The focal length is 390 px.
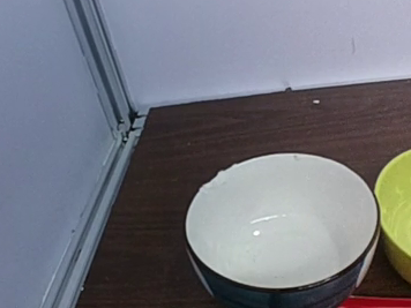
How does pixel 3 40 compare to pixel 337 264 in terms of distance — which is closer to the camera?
pixel 337 264

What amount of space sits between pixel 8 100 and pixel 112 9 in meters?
0.221

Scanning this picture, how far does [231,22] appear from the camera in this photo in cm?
45.8

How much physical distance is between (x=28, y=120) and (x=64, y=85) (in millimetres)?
84

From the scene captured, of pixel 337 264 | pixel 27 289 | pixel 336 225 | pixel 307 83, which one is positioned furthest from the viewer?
pixel 307 83

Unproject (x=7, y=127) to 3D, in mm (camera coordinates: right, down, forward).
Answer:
(-163, -21, 290)

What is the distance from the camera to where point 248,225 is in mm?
258

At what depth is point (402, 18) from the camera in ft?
1.408

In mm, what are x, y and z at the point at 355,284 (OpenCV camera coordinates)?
(82, 69, 191)

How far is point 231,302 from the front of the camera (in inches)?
7.77

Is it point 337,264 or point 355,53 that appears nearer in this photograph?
point 337,264

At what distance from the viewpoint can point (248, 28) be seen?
0.460 m

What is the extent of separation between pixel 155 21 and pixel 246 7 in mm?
115

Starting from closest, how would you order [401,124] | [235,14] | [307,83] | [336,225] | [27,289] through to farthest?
[336,225] < [27,289] < [401,124] < [235,14] < [307,83]

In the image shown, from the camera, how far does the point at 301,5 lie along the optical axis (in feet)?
1.431

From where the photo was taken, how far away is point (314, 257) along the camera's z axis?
23.9 cm

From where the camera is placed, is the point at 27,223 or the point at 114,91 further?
the point at 114,91

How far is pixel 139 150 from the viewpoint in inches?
16.69

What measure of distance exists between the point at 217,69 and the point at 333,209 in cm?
30.0

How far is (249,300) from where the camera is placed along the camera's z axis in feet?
0.614

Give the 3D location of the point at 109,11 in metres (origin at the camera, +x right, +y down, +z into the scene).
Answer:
(-0.120, -0.183, 0.461)

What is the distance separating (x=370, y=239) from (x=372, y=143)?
0.187m

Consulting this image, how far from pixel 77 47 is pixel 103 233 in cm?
23.3
